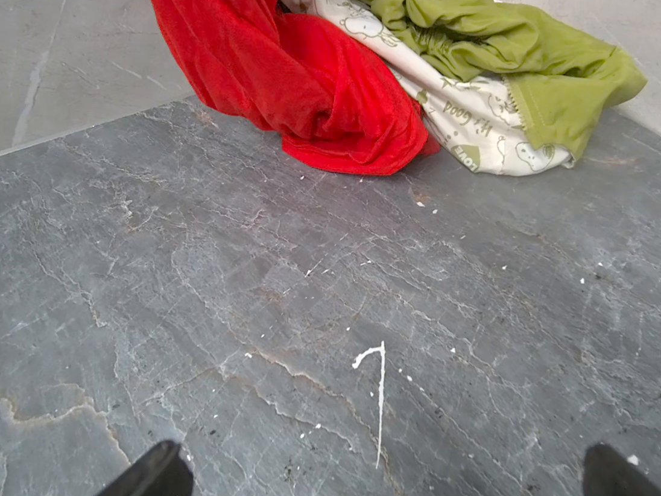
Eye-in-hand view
### If this photo were cut into a left photo and a right photo, which one, left or right, would the olive-green cloth located at (456, 46) mostly fit into?
right

### To get the olive-green cloth located at (456, 46) more centred, should the arm rotate the camera a bit right?
yes

